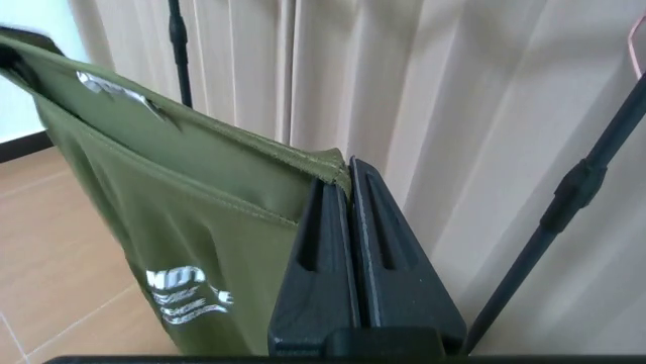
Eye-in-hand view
(1) Let me know the depth of the point at (247, 17).
Solution: 28.8 inches
(2) the point at (329, 27) vs the point at (41, 200), which is further away
Solution: the point at (41, 200)
(3) Camera-to-point at (475, 104) range?
Solution: 23.6 inches
(4) i need the depth for the point at (381, 51)
Solution: 24.5 inches
(5) checking depth order, the point at (427, 41) or the point at (545, 17) nearer the camera?
Solution: the point at (545, 17)
